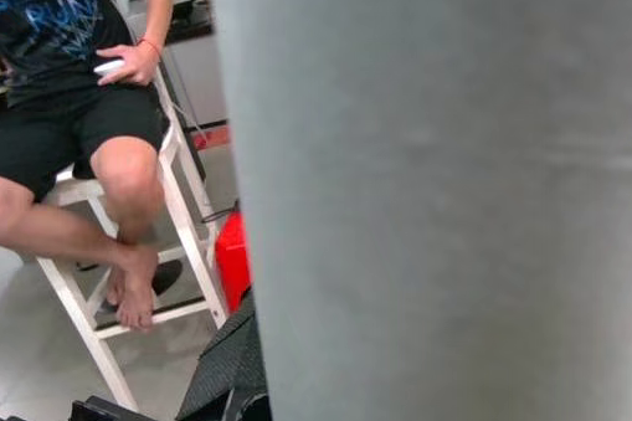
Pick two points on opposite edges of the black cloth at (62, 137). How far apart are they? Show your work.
Real span ≈ 18.5 cm
Endpoints: (45, 96), (79, 176)
Span in the image = √((79 − 45)² + (176 − 96)²) = 87 px
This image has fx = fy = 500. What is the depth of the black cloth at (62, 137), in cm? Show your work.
Depth = focal length × real span / span in the image = 500 × 18.5 / 87 = 106.3 cm
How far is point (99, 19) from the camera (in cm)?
107.9
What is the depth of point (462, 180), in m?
0.044
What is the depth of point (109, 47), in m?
1.101
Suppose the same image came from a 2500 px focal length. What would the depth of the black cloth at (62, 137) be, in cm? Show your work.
Depth = focal length × real span / span in the image = 2500 × 18.5 / 87 = 531.6 cm
